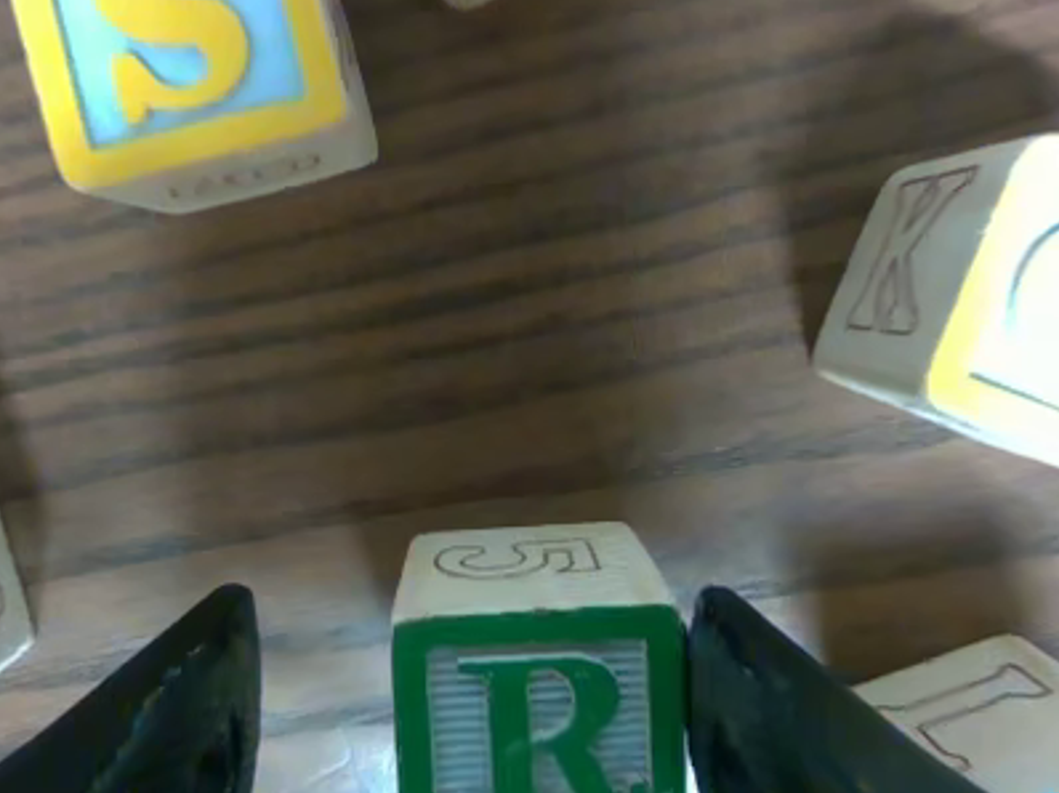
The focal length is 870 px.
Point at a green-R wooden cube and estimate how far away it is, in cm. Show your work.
Pixel: (538, 624)
Endpoints: (395, 666), (682, 666)
Size in the image = 682 − 395 = 287 px
Actual size ≈ 2.9 cm
Depth = focal length × actual size / size in the image = 870 × 2.9 / 287 = 8.8 cm
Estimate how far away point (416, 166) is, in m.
0.12
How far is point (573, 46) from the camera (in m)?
0.11
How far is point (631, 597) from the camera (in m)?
0.09
